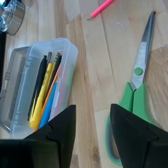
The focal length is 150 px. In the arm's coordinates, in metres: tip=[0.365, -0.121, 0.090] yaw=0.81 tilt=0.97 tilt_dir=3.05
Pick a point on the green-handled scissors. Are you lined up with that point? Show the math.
Green-handled scissors: at (138, 79)
Where the gripper would land, going straight down: (145, 122)
Error right in the picture ≈ 0.002 m
Error up in the picture ≈ 0.052 m
Picture right, in the arm's axes = (cos(yaw), sin(yaw)) = (cos(0.81), sin(0.81)) = (0.689, 0.724)
Picture up, in the arm's axes = (-sin(yaw), cos(yaw)) = (-0.724, 0.689)
Move = error right · picture right + error up · picture up = 0.002 · (0.689, 0.724) + 0.052 · (-0.724, 0.689) = (-0.036, 0.037) m
Goal = tip + move = (0.365, -0.121) + (-0.036, 0.037) = (0.329, -0.084) m
Length of the move = √((-0.036)² + 0.037²) = 0.052 m
Lined up (within 0.02 m)? 0.052 ≥ 0.02, so no
